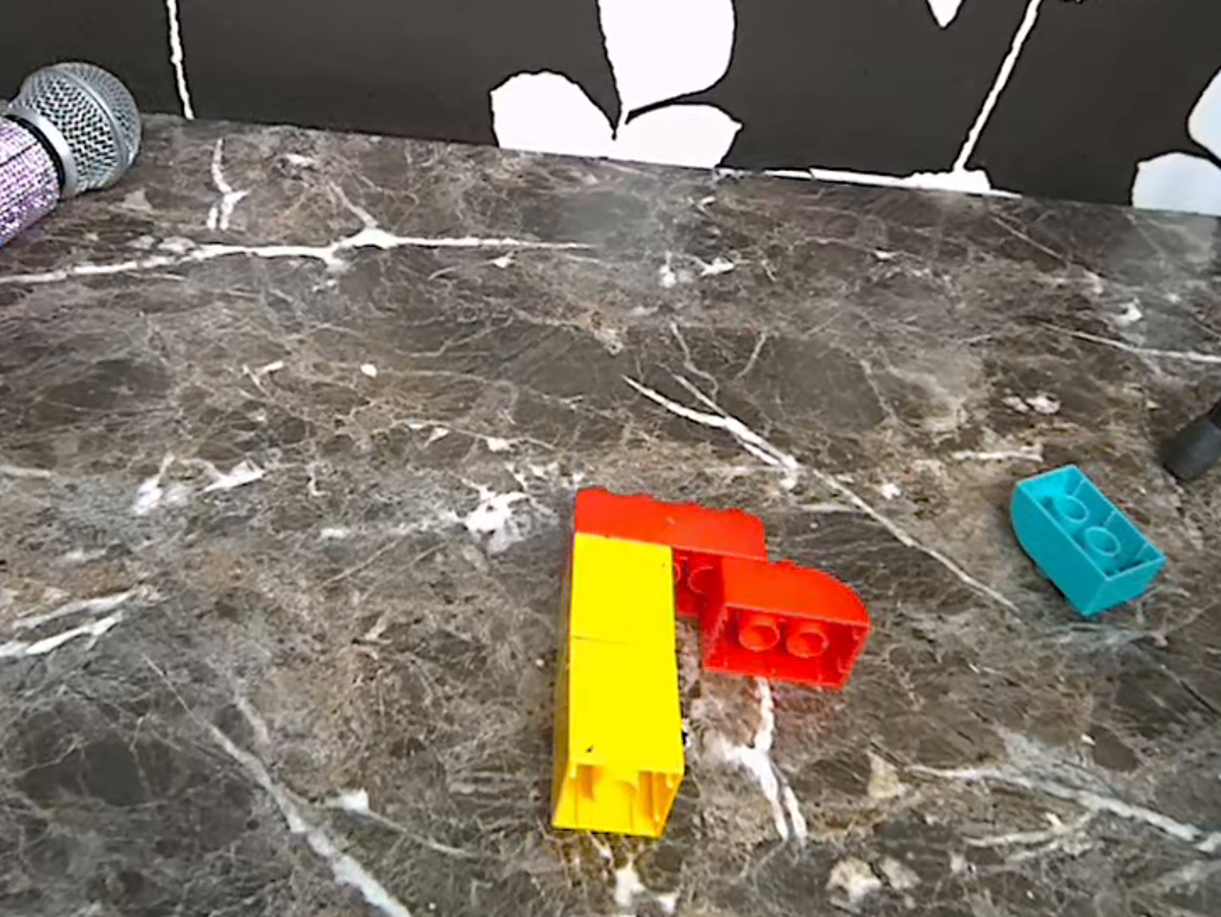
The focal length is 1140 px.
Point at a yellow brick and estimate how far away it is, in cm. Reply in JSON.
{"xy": [624, 728], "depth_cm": 31.2}
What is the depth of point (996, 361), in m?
0.532
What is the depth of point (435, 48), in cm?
58.6
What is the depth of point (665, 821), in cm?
31.9
